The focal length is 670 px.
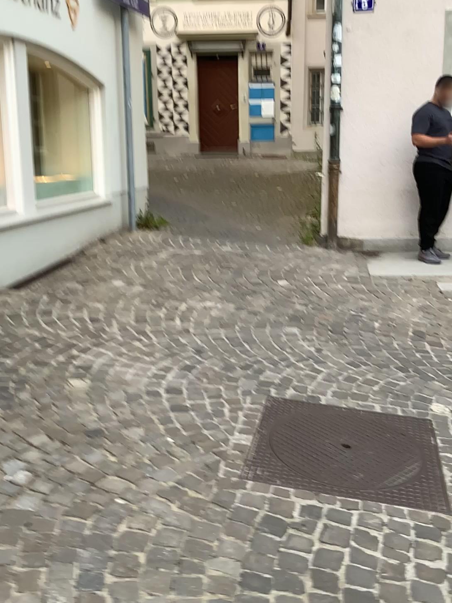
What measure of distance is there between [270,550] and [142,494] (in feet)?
1.77

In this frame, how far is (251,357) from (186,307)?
0.96 m

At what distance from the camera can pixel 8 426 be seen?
9.86 ft

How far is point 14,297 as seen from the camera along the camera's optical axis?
4.80 metres

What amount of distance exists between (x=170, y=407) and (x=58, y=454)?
2.10 feet

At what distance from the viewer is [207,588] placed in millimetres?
2124

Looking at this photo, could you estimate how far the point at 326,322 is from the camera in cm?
459

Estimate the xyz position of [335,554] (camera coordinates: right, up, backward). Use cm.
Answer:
(37, -86, -233)

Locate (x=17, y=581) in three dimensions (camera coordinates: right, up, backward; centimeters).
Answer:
(-63, -85, -209)

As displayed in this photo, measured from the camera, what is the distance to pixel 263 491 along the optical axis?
2.64 m

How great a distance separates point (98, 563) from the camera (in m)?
2.19

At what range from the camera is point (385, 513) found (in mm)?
2547

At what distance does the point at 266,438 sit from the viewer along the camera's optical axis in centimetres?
305

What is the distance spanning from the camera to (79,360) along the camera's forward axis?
3759 mm

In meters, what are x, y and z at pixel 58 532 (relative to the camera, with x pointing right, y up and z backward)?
(-0.57, -0.78, -2.33)
